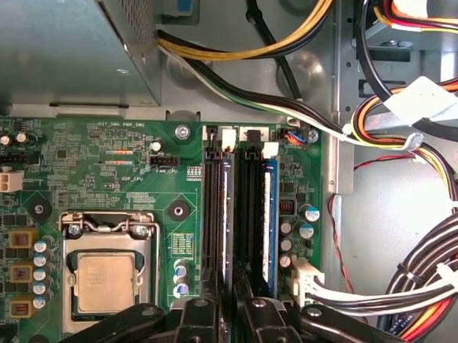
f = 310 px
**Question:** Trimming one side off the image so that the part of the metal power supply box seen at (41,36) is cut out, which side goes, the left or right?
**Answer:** Left.

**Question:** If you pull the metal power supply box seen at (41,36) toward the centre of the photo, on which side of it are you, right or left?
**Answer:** Right.

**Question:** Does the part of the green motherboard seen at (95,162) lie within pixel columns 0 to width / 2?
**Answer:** Yes.

